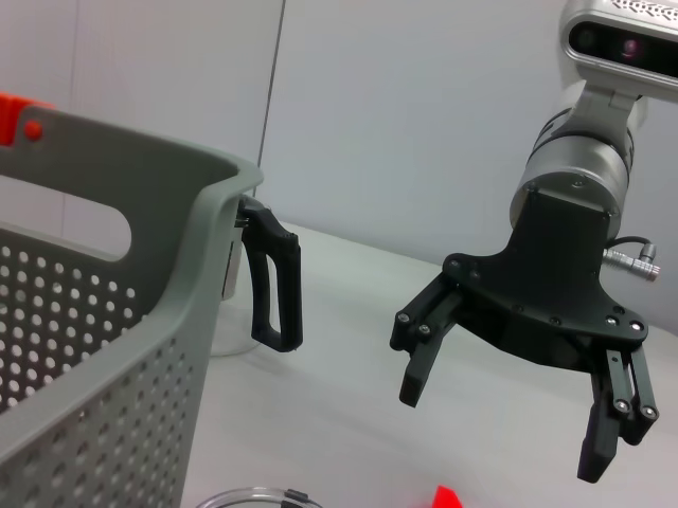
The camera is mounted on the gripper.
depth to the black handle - 46.7 cm
